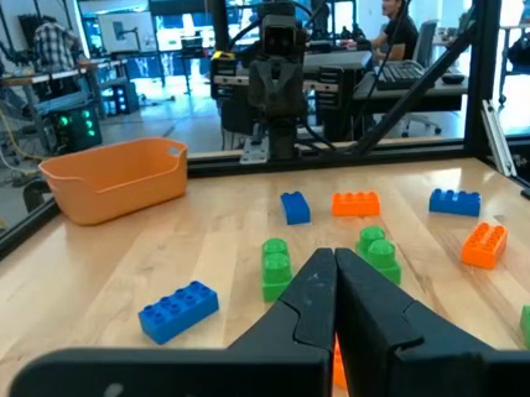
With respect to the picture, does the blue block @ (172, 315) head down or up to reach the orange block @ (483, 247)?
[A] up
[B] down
[A]
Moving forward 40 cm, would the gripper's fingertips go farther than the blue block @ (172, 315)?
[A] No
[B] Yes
[B]
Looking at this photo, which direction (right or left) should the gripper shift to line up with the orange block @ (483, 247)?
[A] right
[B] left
[A]
